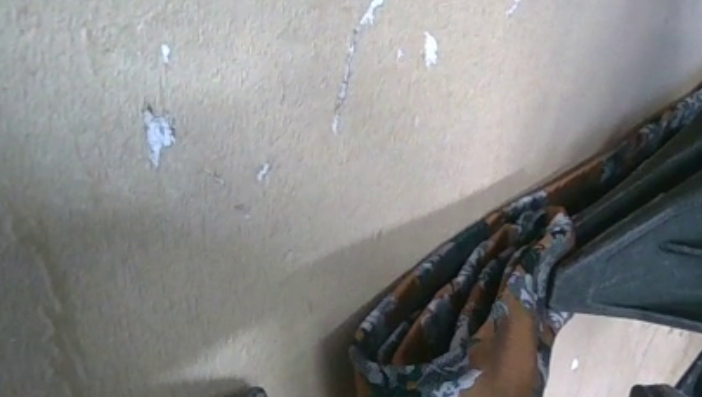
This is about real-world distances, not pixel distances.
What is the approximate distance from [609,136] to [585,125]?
0.075ft

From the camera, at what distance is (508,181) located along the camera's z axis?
0.212m

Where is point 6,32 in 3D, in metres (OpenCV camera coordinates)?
(-0.042, -0.020, 0.106)

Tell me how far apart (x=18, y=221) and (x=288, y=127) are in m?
0.050

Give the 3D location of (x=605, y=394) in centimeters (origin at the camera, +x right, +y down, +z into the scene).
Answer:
(11.7, 9.0, 32.3)

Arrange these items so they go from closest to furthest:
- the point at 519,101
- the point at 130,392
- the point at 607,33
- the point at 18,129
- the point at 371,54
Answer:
the point at 18,129, the point at 130,392, the point at 371,54, the point at 519,101, the point at 607,33

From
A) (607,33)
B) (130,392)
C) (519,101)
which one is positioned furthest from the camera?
(607,33)

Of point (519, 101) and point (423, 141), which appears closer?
point (423, 141)

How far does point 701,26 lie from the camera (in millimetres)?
312

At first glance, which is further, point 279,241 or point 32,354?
point 279,241

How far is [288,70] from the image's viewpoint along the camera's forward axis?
0.467ft

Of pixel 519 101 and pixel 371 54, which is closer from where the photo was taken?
pixel 371 54

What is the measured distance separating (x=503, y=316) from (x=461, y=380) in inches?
0.73

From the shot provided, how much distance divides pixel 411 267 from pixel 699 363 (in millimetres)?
350

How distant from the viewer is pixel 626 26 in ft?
0.825

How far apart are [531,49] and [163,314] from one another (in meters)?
0.125

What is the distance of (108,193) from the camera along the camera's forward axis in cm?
12.1

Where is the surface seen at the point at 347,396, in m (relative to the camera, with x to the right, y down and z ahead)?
(-0.001, 0.046, 0.175)

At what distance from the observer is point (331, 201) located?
0.157 meters

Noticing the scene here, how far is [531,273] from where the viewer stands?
18.3 cm

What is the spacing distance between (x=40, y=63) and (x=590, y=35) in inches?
6.69

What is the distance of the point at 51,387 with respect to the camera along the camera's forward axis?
0.392 ft

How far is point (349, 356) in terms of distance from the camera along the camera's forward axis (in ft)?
0.541
